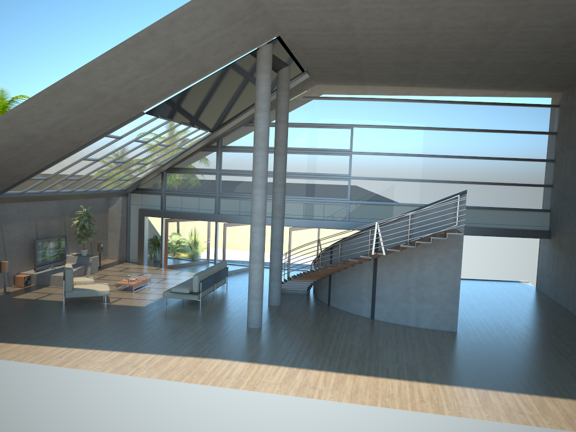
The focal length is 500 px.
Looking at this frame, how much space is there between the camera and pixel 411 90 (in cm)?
1824

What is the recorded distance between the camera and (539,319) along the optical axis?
1438 centimetres

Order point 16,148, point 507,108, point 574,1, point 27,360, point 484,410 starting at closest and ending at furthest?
1. point 484,410
2. point 574,1
3. point 27,360
4. point 16,148
5. point 507,108

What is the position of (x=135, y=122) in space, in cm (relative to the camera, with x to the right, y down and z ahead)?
(-396, -241, 1294)

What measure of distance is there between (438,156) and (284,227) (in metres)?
21.2

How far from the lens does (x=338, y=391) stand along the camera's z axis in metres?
8.89

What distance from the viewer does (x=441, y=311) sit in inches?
504

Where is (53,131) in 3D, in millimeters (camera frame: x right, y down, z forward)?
(-5253, -1894, 11158)

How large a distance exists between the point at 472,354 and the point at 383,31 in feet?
24.6

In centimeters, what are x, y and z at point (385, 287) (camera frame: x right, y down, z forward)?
(260, 192, 1338)

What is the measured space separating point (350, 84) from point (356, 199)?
4079 mm

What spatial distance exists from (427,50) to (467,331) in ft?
23.8

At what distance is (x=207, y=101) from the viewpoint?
13.9 meters

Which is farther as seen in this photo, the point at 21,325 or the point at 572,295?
the point at 572,295

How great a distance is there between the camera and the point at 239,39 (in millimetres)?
10955

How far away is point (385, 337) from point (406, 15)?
7.28 meters

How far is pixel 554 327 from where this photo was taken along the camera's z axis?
534 inches

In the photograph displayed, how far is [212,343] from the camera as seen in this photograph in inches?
437

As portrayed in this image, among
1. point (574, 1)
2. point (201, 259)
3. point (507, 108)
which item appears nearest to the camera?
point (574, 1)

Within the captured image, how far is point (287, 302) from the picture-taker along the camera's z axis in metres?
15.0

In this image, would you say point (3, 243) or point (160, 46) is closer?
point (160, 46)

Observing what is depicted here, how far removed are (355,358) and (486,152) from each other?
34.9 ft
